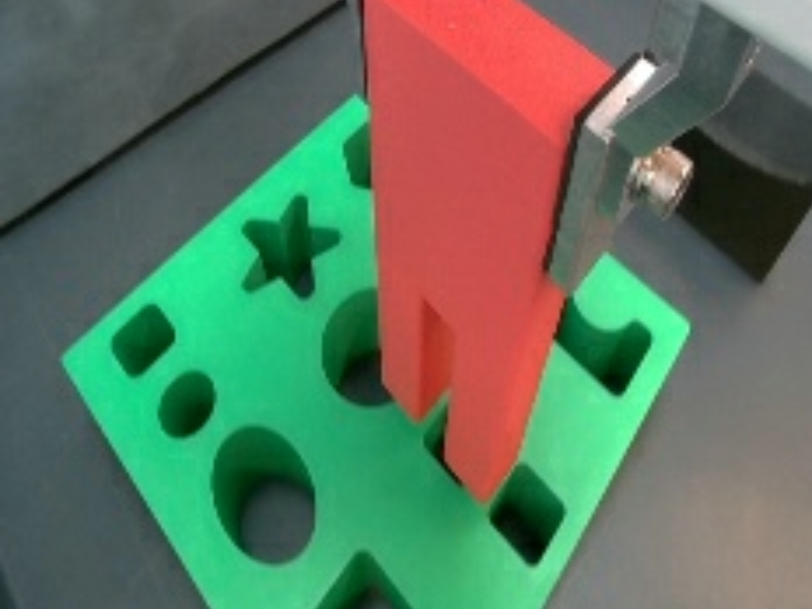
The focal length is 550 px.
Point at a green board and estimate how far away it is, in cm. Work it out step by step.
Pixel: (229, 372)
Edges: (135, 290), (565, 559)
Size in the image = sqrt((565 - 135)^2 + (559 - 290)^2) = 507 px
Real size: about 23.6 cm
Depth = focal length * real size / size in the image = 550 * 23.6 / 507 = 25.6 cm
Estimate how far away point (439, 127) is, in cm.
13.5
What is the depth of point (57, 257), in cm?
35.8
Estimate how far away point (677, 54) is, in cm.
9.2
